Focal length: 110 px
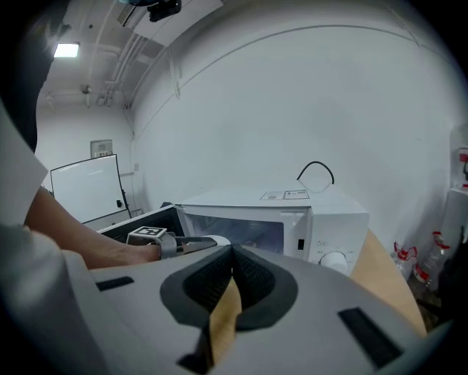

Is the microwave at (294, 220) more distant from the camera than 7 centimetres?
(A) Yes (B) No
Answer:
(A)
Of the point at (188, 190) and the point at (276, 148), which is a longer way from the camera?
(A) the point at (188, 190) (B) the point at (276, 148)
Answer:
(A)
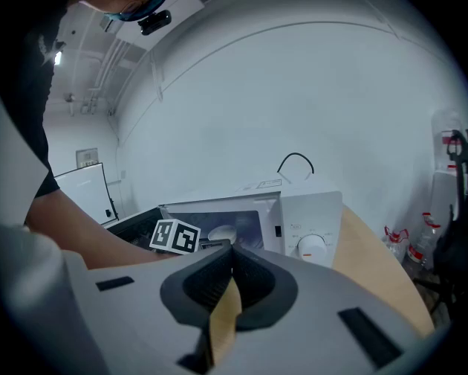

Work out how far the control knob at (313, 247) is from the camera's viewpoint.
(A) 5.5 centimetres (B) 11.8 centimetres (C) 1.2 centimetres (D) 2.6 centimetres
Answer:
(B)
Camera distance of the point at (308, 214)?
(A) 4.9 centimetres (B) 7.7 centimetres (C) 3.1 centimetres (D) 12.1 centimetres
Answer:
(D)
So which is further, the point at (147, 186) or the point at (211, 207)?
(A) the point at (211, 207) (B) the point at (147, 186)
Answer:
(B)
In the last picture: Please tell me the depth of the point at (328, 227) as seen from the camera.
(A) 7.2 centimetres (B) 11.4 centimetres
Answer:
(B)
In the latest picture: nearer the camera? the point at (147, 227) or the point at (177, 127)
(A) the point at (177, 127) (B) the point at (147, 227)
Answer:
(B)
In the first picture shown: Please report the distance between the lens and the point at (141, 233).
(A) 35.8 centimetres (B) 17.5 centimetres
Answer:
(B)
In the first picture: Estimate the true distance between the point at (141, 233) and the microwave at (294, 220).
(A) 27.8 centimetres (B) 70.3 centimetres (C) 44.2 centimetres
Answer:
(A)
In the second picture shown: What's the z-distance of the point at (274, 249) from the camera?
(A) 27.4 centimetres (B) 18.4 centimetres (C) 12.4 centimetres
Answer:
(B)
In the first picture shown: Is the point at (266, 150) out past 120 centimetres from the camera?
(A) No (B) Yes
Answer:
(A)
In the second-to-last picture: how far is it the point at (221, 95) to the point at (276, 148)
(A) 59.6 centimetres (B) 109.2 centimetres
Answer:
(A)
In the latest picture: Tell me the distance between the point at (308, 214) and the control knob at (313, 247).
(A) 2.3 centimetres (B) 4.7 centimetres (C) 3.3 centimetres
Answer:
(B)
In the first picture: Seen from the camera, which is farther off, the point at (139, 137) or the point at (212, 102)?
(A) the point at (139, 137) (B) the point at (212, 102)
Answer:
(A)
